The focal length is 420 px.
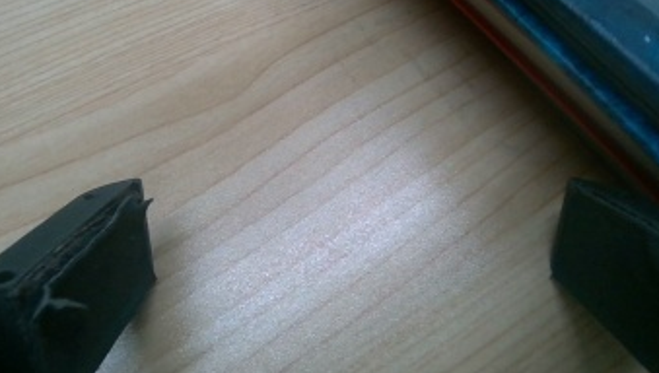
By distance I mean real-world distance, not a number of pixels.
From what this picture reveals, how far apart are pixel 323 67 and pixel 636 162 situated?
0.08 meters

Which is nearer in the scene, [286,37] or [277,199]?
[277,199]

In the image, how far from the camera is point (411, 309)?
0.315 ft

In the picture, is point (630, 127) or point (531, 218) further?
point (531, 218)

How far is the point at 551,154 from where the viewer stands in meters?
0.11

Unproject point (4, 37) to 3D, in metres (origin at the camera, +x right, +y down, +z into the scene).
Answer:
(-0.101, -0.046, 0.124)

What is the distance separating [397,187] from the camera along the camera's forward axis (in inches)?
4.25

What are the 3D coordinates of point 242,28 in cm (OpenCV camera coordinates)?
(-2.7, -4.9, 12.8)

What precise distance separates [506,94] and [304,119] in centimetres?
5.8

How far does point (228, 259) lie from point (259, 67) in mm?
57

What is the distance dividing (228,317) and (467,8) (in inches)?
4.07

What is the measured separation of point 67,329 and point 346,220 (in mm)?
62

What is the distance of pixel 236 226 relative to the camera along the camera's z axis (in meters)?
0.10

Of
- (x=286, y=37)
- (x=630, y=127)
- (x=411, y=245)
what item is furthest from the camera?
(x=286, y=37)

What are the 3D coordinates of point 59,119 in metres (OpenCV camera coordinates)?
(-0.075, -0.019, 0.113)

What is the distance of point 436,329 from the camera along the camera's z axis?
0.09 meters

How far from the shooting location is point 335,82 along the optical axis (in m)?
0.12

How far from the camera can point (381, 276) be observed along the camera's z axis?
9.9cm

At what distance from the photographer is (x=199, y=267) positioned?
0.321 ft

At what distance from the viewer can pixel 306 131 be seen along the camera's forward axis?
0.11 m

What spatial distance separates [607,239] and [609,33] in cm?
4.0

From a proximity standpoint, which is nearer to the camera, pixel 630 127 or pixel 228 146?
pixel 630 127

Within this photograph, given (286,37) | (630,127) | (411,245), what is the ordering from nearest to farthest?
(630,127) → (411,245) → (286,37)
